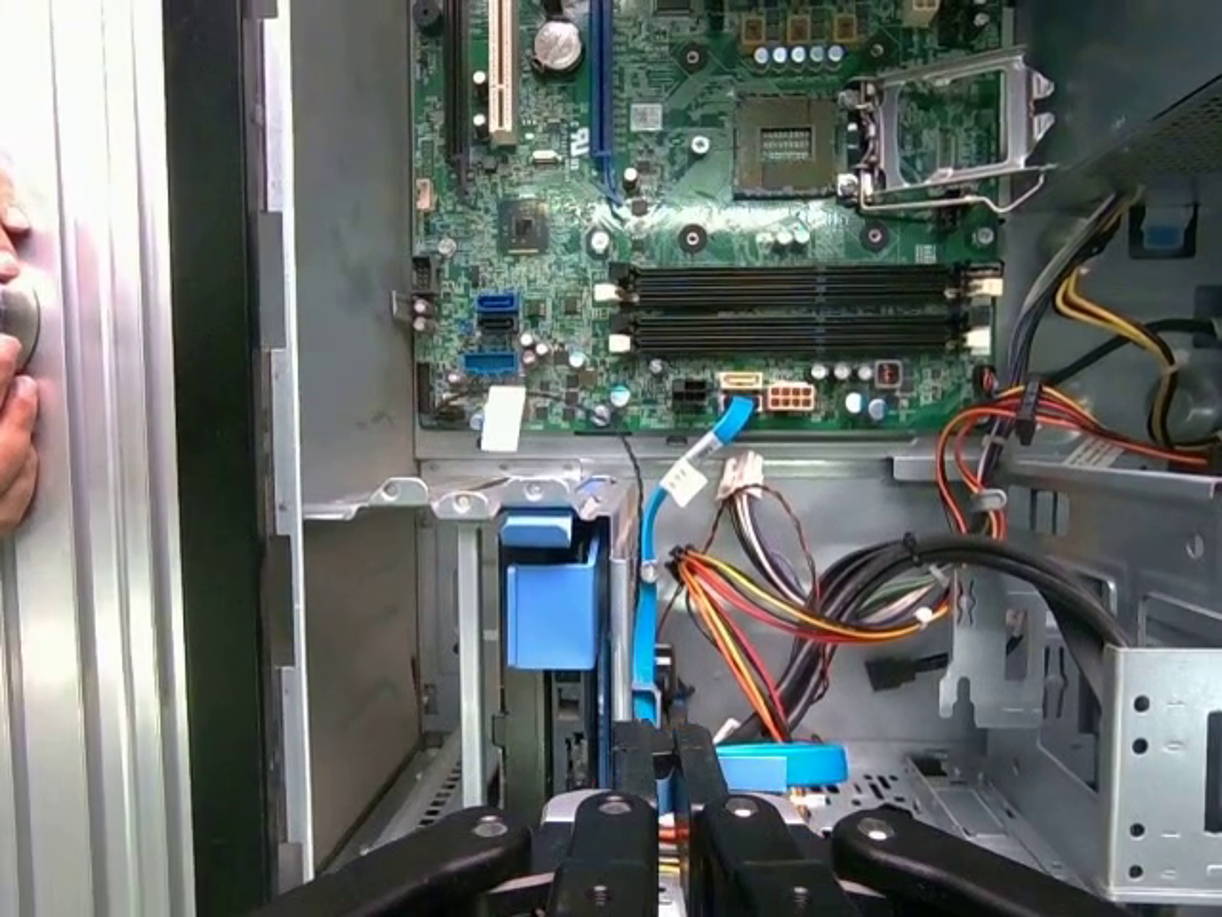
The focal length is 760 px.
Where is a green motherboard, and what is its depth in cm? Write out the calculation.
Location: (642, 249)
Edge pixels: (413, 213), (996, 217)
Apparent size = sqrt((996 - 413)^2 + (217 - 213)^2) = 583 px
Physical size ≈ 24.4 cm
Distance from the camera = focal length * physical size / apparent size = 760 * 24.4 / 583 = 31.8 cm
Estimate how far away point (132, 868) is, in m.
0.37
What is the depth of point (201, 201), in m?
0.17
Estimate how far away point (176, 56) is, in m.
0.17
